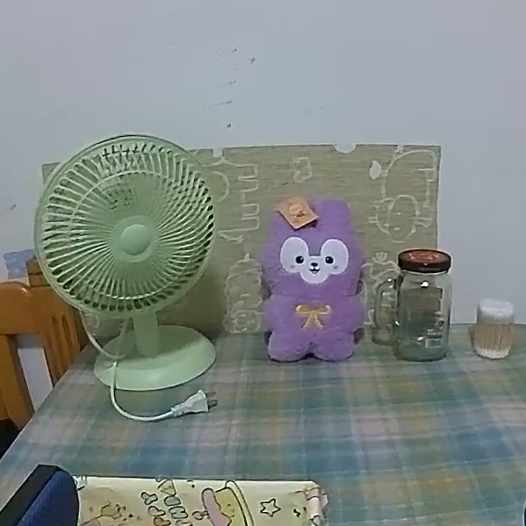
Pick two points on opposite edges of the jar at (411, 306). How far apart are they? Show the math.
True size ≈ 15.3 cm
Endpoints: (409, 360), (414, 249)
Size in pixels = √((414 - 409)² + (360 - 249)²) = 111 px
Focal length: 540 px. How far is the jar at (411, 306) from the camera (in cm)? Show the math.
Distance from the camera = focal length × true size / size in pixels = 540 × 15.3 / 111 = 74.4 cm
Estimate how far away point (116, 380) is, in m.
0.688
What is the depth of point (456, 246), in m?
0.798
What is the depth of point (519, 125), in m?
0.728
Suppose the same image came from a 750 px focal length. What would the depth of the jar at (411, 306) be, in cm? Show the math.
Distance from the camera = focal length × true size / size in pixels = 750 × 15.3 / 111 = 103.4 cm
